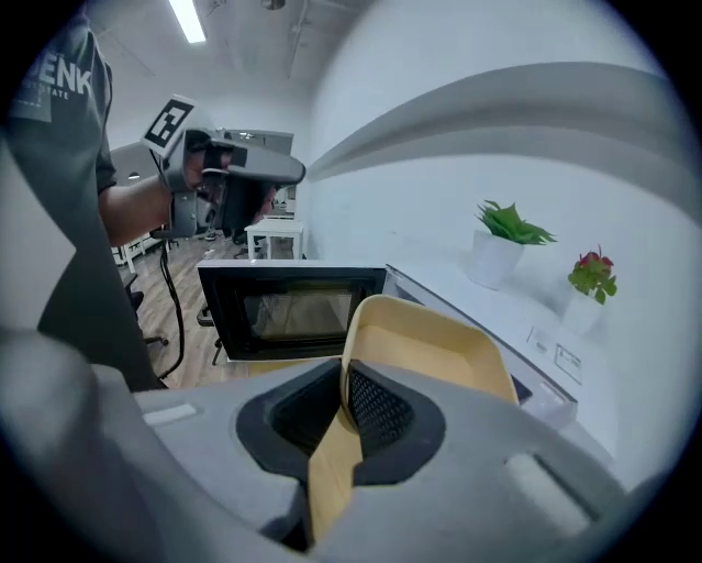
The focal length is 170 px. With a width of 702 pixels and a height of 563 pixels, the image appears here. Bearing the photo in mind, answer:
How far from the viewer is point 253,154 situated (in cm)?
12.1

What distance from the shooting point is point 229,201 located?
156 millimetres

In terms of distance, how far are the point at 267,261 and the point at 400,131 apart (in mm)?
849

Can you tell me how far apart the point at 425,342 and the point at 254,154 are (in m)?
0.254

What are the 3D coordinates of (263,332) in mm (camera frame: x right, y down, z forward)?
(-184, 107, 316)

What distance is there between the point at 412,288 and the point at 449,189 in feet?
1.480

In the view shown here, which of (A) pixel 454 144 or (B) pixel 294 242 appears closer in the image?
(A) pixel 454 144

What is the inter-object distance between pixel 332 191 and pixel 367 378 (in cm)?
171.5

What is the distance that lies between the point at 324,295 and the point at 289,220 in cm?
214.8

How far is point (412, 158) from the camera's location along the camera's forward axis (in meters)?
0.610

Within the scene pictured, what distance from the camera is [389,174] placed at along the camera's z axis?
76.1cm

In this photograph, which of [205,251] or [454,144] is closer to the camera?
[454,144]

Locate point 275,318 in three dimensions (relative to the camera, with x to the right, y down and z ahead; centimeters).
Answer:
(-15.0, 7.3, 30.9)

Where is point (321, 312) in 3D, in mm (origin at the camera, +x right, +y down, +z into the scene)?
(-61, 64, 335)

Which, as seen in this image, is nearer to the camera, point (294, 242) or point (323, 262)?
point (323, 262)

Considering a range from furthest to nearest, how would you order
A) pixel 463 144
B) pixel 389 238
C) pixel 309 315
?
pixel 389 238
pixel 463 144
pixel 309 315

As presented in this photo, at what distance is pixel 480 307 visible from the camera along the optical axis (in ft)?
0.715

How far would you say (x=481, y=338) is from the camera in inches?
5.90

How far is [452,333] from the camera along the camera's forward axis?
0.155 m

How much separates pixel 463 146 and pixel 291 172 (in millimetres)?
606

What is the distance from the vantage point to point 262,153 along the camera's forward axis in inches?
4.88

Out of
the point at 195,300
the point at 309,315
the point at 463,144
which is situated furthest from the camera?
the point at 195,300

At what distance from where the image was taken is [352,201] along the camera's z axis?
115.1 centimetres
